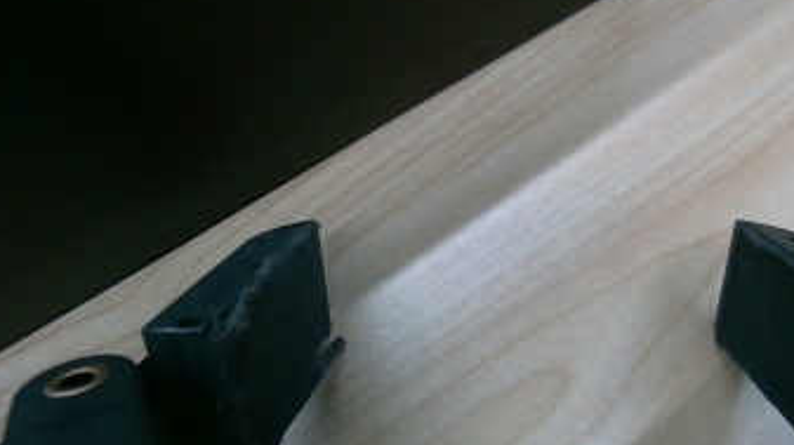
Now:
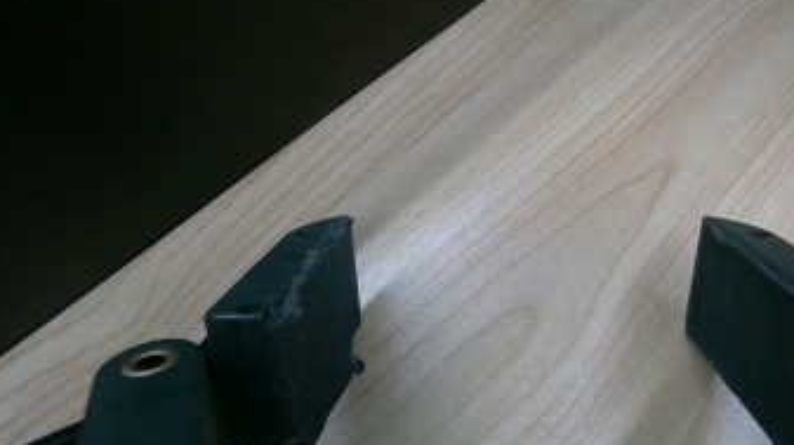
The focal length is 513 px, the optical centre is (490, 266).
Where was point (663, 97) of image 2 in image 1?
[739, 155]
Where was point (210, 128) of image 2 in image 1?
[256, 135]
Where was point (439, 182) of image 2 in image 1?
[485, 217]
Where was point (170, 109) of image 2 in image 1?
[217, 115]
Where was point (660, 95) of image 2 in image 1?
[737, 152]
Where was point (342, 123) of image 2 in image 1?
[393, 139]
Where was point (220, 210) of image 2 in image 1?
[256, 216]
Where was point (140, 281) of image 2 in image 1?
[166, 280]
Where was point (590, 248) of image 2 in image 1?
[636, 314]
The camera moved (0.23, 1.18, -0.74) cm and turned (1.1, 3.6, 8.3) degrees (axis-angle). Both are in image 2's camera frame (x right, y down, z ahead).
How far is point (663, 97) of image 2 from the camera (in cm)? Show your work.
Match in image 1: (739, 155)
Lens distortion: small
Without the rotation = (739, 155) rotated by (-1.1, -3.6, -8.3) degrees = (682, 137)
Parallax in y = 137 - 97 = 40 px
Pixels from centre = 137 - 266 = -129 px
Depth = (focal length × move down - pixels from centre × move ahead) / parallax = (513 × 1.18 - (-129) × (-0.74)) / 40 = (605.34 - 95.46) / 40 = 509.88 / 40 = 12.7 cm
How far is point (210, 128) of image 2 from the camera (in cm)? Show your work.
Match in image 1: (256, 135)
Lens distortion: small
Without the rotation = (256, 135) rotated by (-1.1, -3.6, -8.3) degrees = (201, 180)
Parallax in y = 180 - 128 = 52 px
Pixels from centre = 180 - 266 = -86 px
Depth = (focal length × move down - pixels from centre × move ahead) / parallax = (513 × 1.18 - (-86) × (-0.74)) / 52 = (605.34 - 63.64) / 52 = 541.7 / 52 = 10.4 cm
